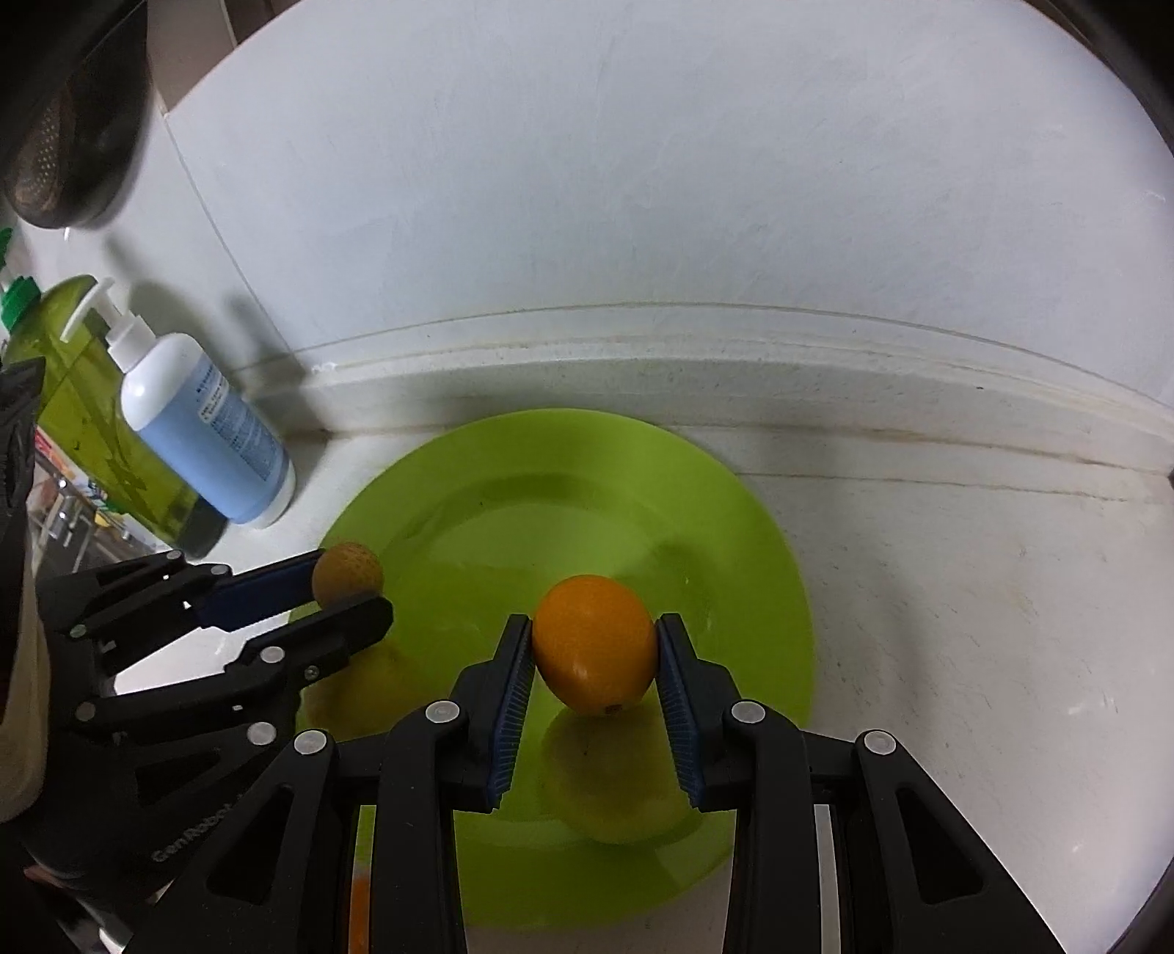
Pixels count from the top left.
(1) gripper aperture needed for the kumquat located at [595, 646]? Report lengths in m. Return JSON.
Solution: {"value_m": 0.031}
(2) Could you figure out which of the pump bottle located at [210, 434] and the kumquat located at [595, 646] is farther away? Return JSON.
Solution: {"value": "pump bottle"}
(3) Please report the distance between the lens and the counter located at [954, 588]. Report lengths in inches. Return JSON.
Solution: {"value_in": 6.1}
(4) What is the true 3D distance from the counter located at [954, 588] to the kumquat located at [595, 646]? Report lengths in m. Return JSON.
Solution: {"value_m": 0.172}
